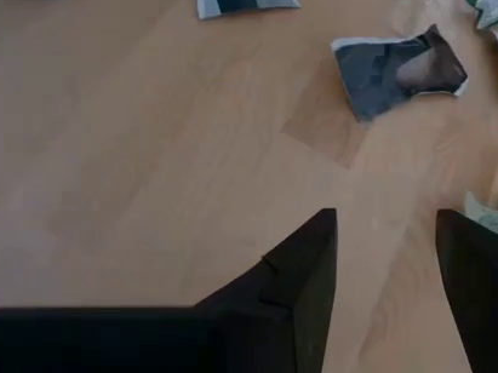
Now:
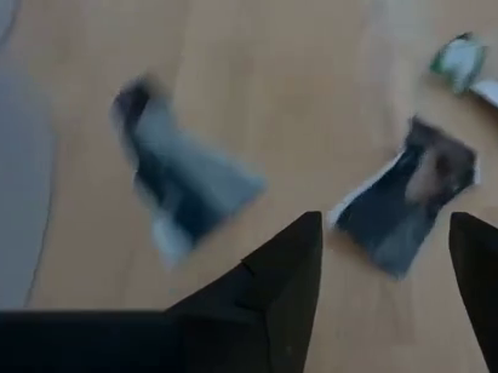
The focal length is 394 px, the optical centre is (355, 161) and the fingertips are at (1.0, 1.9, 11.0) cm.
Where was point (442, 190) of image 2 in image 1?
[427, 84]
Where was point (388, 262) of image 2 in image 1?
[356, 107]
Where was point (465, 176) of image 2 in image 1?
[451, 86]
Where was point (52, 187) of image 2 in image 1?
out of view
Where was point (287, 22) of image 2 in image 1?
out of view
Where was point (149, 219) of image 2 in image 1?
out of view
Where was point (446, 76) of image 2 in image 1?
[476, 12]
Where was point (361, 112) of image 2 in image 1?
out of view
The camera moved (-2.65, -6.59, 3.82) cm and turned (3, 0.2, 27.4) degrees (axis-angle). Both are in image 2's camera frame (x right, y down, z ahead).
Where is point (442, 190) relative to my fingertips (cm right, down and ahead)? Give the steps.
Match in image 1: (427, 84)
Lens distortion: small
With the camera's turn undone = (427, 84) rotated by (-3, -0.2, -27.4) degrees = (387, 81)
Disparity in y = 81 - 190 = -109 px
Pixels from centre = 81 - 161 = -80 px
Depth = (focal length · move down - pixels from centre · move ahead) / disparity = (394 · (-6.59) - (-80) · 3.82) / (-109) = (-2596.46 - (-305.6)) / (-109) = -2290.86 / (-109) = 21.0 cm
Right of the camera = (x - centre x) · depth / focal length = (442 - 355) · 21.0 / 394 = 4.6 cm
Down from the camera = (y - centre y) · depth / focal length = (190 - 161) · 21.0 / 394 = 1.5 cm
Offset = (right, down, depth) - fingertips = (4.6, 1.5, 21.0) - (1.0, 1.9, 11.0) = (3.6, -0.4, 10.0) cm
Would the fingertips close on that exact spot? no
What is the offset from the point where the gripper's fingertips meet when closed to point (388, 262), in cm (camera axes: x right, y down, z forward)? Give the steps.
Match in image 1: (356, 107)
Lens distortion: small
With the camera's turn undone = (356, 107) rotated by (-3, -0.2, -27.4) degrees = (335, 133)
Disparity in y = 133 - 262 = -129 px
Pixels from centre = 133 - 161 = -28 px
Depth = (focal length · move down - pixels from centre · move ahead) / disparity = (394 · (-6.59) - (-28) · 3.82) / (-129) = (-2596.46 - (-106.96)) / (-129) = -2489.5 / (-129) = 19.3 cm
Right of the camera = (x - centre x) · depth / focal length = (388 - 355) · 19.3 / 394 = 1.6 cm
Down from the camera = (y - centre y) · depth / focal length = (262 - 161) · 19.3 / 394 = 4.9 cm
Offset = (right, down, depth) - fingertips = (1.6, 4.9, 19.3) - (1.0, 1.9, 11.0) = (0.6, 3.0, 8.3) cm
Would the fingertips close on that exact spot? no
